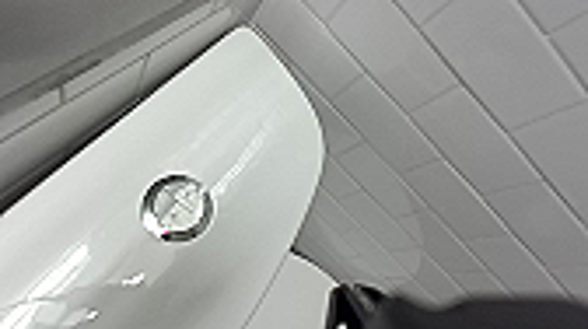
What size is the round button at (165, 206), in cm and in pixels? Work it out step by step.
Real size ≈ 5.7 cm
Edges: (141, 206), (211, 206)
Size in pixels = 211 − 141 = 70 px
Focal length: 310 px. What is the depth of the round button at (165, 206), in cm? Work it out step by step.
Depth = focal length × real size ÷ size in pixels = 310 × 5.7 ÷ 70 = 25.2 cm
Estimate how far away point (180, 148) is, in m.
0.284
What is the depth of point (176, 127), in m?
0.288
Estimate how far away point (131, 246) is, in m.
0.241
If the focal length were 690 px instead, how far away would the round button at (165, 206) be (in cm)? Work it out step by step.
Depth = focal length × real size ÷ size in pixels = 690 × 5.7 ÷ 70 = 56.2 cm
